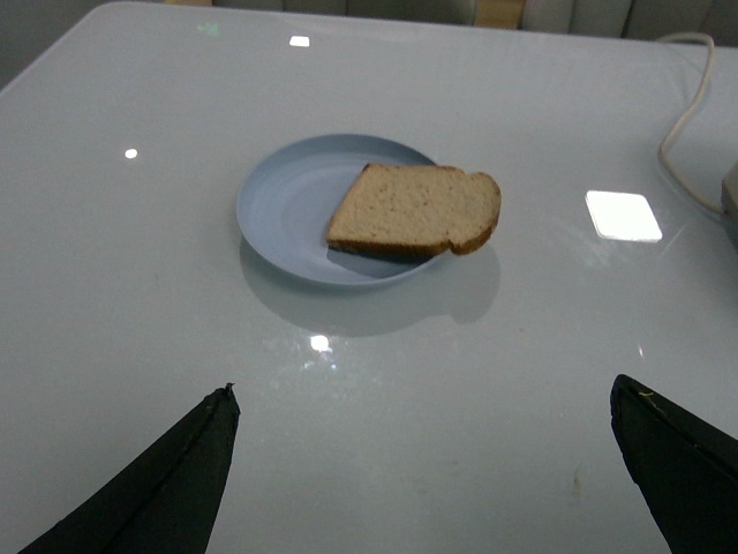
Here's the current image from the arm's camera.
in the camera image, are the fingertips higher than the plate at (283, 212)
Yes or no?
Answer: no
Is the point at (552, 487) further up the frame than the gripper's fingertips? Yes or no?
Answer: no
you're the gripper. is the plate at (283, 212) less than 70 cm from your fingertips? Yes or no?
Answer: yes
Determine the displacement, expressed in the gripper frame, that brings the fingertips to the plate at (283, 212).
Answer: 8.7 cm to the left, 8.5 cm down, 31.9 cm forward
